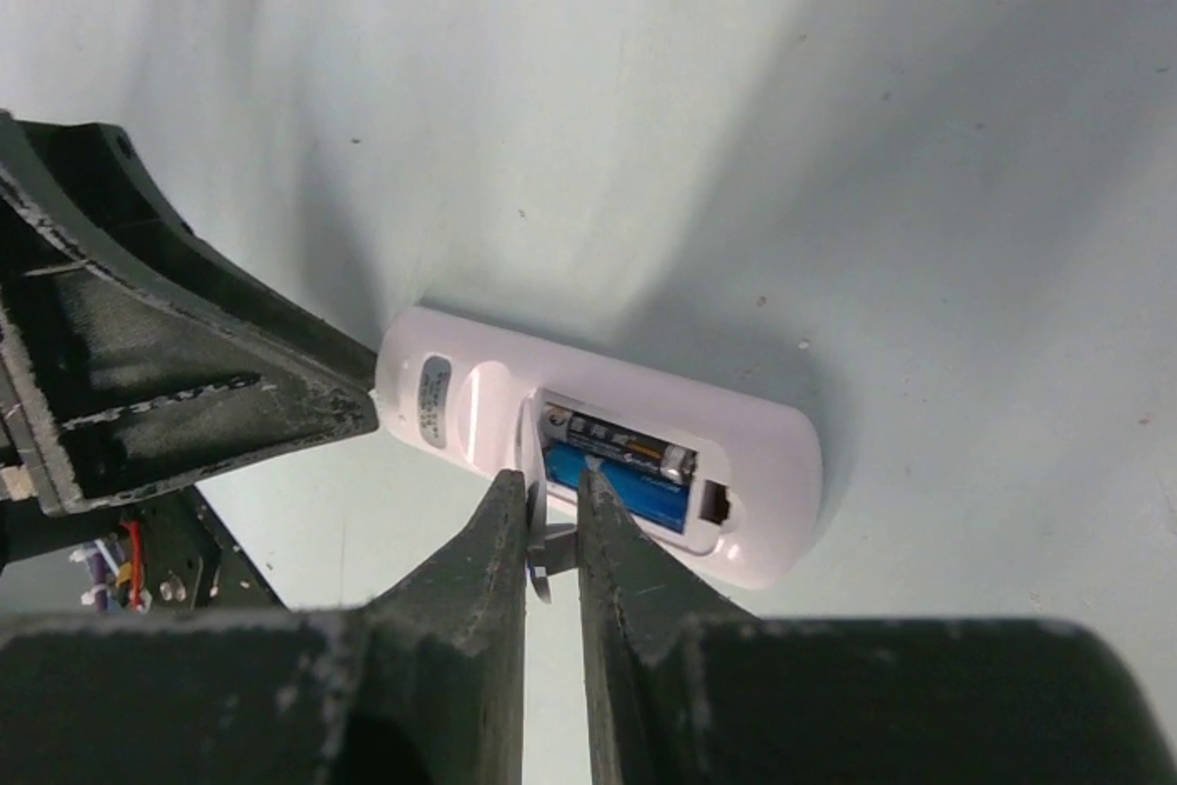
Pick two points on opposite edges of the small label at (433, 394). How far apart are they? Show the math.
Real size ≈ 2.6 cm
Edges: (429, 441), (437, 357)
Size in the image = √((437 - 429)² + (441 - 357)²) = 84 px
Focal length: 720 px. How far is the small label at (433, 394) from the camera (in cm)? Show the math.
Distance = focal length × real size / size in the image = 720 × 2.6 / 84 = 22.3 cm
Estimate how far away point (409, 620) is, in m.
0.073
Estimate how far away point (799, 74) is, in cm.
15.6
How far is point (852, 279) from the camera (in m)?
0.156
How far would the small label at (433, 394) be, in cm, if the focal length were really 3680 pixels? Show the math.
Distance = focal length × real size / size in the image = 3680 × 2.6 / 84 = 113.9 cm
